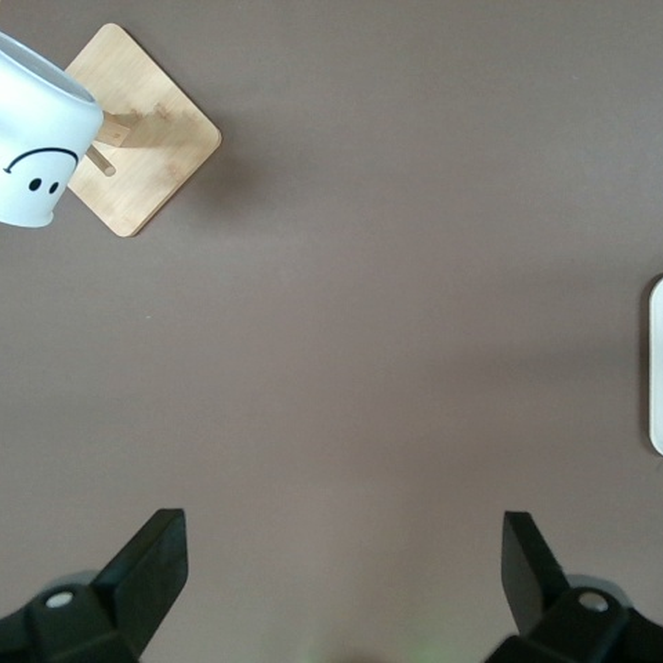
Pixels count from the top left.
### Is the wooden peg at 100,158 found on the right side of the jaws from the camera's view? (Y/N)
N

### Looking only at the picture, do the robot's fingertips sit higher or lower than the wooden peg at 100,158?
lower

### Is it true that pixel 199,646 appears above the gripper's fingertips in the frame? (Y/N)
N

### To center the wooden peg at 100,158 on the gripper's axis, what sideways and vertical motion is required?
215 mm to the left, then 183 mm up

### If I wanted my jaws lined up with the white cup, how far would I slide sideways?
194 mm to the left

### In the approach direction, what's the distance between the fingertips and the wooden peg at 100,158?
281 mm

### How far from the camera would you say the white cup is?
307 mm

